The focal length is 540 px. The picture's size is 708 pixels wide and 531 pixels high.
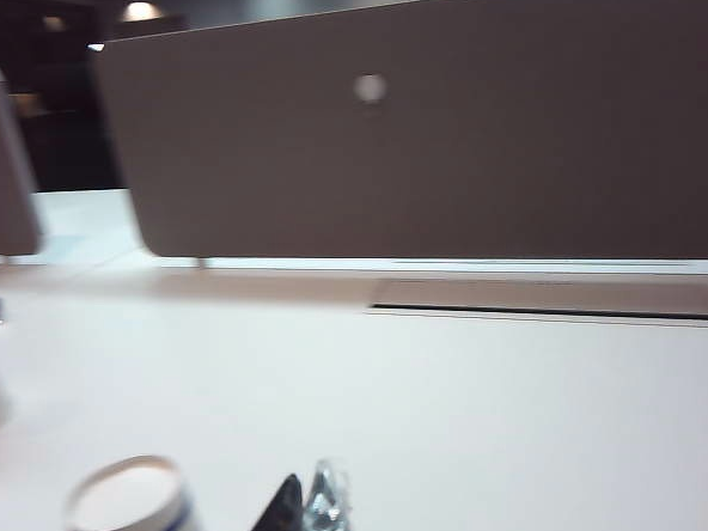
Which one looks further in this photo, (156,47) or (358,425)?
(156,47)

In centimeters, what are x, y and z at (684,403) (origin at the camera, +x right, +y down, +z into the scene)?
(25.7, 10.7, 42.1)

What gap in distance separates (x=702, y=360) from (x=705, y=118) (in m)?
0.275

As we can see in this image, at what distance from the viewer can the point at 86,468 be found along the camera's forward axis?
41.7 centimetres

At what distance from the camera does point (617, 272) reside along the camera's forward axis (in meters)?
0.690

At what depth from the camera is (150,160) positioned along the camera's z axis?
0.813m

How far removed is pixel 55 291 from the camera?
832mm

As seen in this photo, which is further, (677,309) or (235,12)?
(235,12)

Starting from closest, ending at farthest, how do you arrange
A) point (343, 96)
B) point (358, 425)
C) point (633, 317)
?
point (358, 425) → point (633, 317) → point (343, 96)

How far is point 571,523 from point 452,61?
0.508 m

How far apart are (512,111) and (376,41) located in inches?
7.26

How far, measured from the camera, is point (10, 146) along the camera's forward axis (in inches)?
35.03

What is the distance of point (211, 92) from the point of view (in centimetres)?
74.7

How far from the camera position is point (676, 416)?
0.407 m

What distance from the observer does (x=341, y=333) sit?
599 millimetres

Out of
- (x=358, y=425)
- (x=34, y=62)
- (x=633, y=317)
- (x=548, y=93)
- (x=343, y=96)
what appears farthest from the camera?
(x=34, y=62)

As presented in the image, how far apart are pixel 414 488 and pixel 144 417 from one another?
250mm

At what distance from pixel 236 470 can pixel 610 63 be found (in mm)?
556

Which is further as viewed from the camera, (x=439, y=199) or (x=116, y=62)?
(x=116, y=62)

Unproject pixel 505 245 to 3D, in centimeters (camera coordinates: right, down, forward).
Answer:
(19.5, -2.5, 70.0)

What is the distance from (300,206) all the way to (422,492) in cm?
48.6

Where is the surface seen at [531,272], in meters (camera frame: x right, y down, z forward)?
(0.235, 0.009, 0.718)

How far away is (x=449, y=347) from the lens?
0.542 meters
